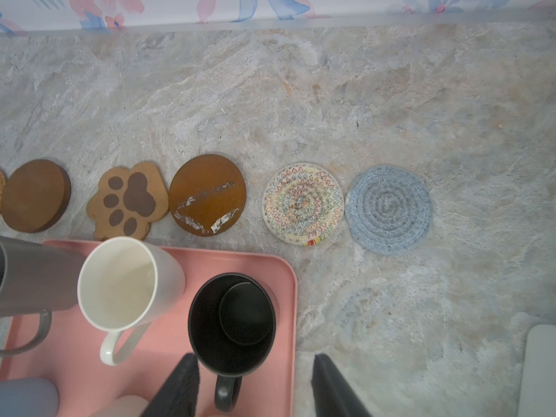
- From the camera's perspective, if the gripper moves sideways to knock the scuffed wooden round at [208, 194] aside, is the gripper side closest to the scuffed wooden round at [208, 194] its right or left?
A) right
B) left
- B
- A gripper heading camera-right to come level with the scuffed wooden round at [208, 194] halts here. Which error is this, overshot or stopped short?
A) stopped short
B) overshot
- B
